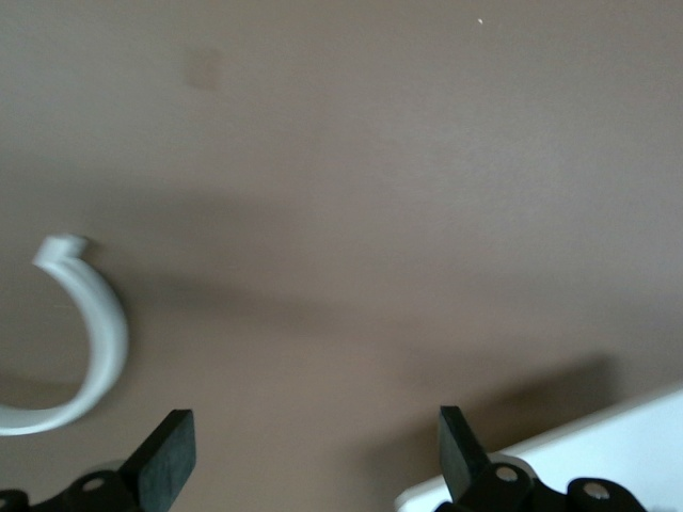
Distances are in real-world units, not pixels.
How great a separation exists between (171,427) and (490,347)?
0.31 m

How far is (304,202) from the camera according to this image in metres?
0.34

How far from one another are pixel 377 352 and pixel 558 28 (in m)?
0.30

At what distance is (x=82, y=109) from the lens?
314 mm

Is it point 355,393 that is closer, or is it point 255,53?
point 255,53

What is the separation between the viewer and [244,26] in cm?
30.8

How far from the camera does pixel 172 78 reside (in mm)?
313

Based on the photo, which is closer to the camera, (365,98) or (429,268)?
(365,98)

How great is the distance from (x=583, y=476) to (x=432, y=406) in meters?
0.14

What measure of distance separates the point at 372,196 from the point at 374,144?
42mm

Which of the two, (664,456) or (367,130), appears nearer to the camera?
(367,130)

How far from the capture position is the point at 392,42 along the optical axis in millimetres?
317

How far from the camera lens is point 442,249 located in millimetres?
353

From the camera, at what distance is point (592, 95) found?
33.4 centimetres

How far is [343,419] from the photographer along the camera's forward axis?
0.38 m

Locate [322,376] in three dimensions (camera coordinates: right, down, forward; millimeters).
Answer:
(-20, 103, 370)

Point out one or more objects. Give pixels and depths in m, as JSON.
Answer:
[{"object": "white curved strip", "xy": [98, 331], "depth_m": 0.334}]

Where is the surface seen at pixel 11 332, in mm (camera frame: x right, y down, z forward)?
(-281, 60, 345)
